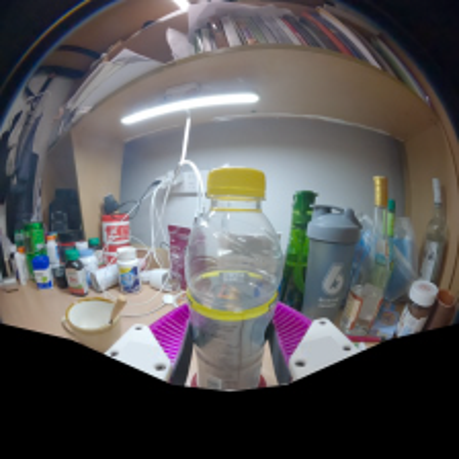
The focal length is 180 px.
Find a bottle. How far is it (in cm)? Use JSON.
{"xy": [232, 277], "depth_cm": 8.2}
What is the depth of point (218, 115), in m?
0.409
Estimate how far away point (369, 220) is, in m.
0.256
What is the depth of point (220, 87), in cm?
26.5
